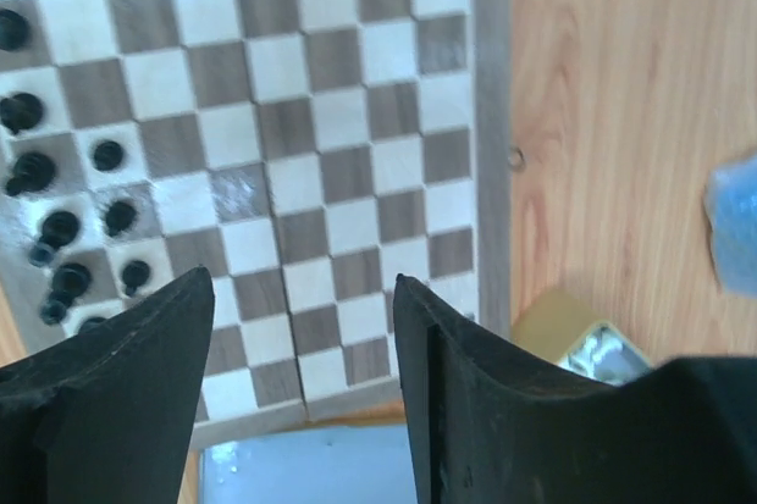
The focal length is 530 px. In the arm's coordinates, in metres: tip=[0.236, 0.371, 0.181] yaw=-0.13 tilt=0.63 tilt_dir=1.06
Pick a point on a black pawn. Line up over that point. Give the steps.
Black pawn: at (1, 28)
Going straight down, the gripper lands at: (246, 178)
Gap right in the image ≈ -0.103 m
Gap up in the image ≈ 0.075 m
Image right, in the arm's axes = (cos(yaw), sin(yaw)) = (cos(-0.13), sin(-0.13)) = (0.992, -0.130)
Image up, in the arm's axes = (-sin(yaw), cos(yaw)) = (0.130, 0.992)
Move = gap right × image right + gap up × image up = -0.103 × (0.992, -0.130) + 0.075 × (0.130, 0.992) = (-0.092, 0.088) m
Target = tip + move = (0.236, 0.371) + (-0.092, 0.088) = (0.144, 0.459) m
Length of the move = √((-0.092)² + 0.088²) = 0.127 m
Lined up before the move (within 0.02 m)? 0.127 ≥ 0.02, so no
